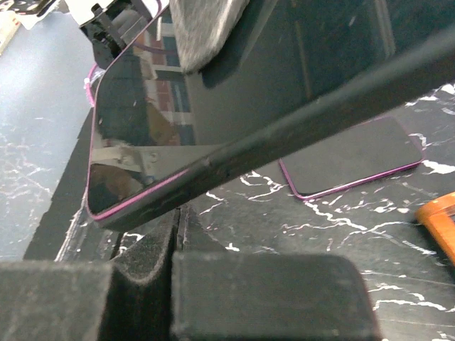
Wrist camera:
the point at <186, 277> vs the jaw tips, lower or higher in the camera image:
Lower.
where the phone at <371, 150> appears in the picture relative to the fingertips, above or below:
Above.
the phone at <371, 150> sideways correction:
8.3 inches to the right.
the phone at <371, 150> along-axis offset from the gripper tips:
6.4 inches.
